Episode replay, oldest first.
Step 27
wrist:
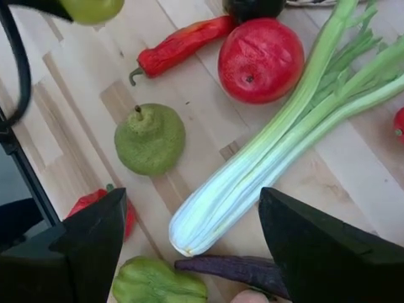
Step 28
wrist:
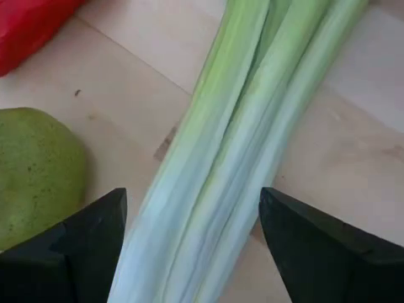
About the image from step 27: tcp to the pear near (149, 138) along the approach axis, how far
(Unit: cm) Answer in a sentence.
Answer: The forward distance from the fingertips along the tool axis to the pear near (149, 138) is 15.9 cm.
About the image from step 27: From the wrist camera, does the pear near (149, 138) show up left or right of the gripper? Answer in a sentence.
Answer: For alignment with the pear near (149, 138), the direction of travel is left.
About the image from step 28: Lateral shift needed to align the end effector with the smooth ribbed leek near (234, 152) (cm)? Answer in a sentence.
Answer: Lining my fingers up with the smooth ribbed leek near (234, 152) takes a sideways move of 1.9 cm right.
